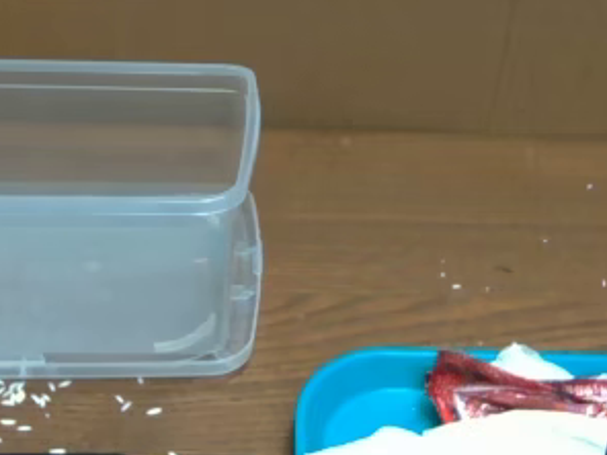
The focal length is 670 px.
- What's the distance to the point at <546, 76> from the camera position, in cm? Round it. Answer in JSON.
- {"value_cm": 59}
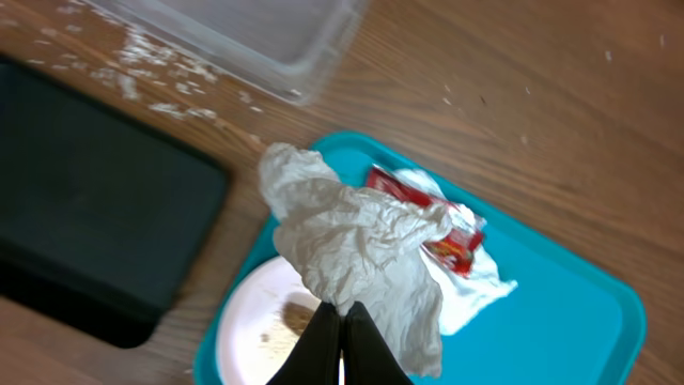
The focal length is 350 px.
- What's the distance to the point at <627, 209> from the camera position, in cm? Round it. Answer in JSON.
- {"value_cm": 39}
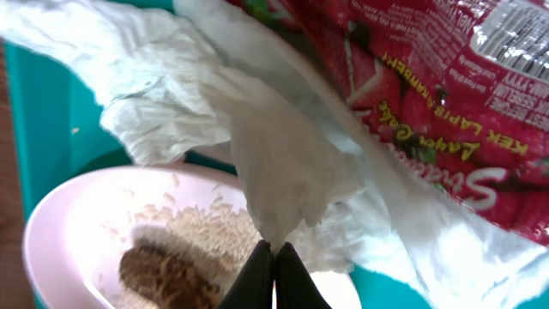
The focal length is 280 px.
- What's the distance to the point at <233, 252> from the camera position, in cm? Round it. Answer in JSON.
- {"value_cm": 15}
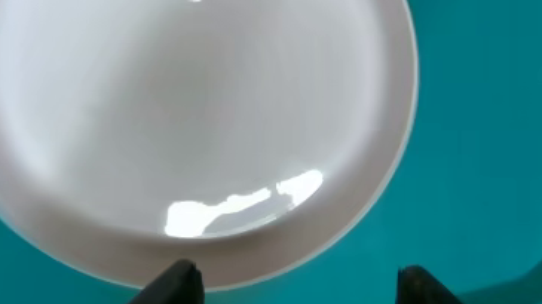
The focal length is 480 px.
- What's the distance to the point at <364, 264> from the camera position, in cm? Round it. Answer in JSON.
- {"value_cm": 26}
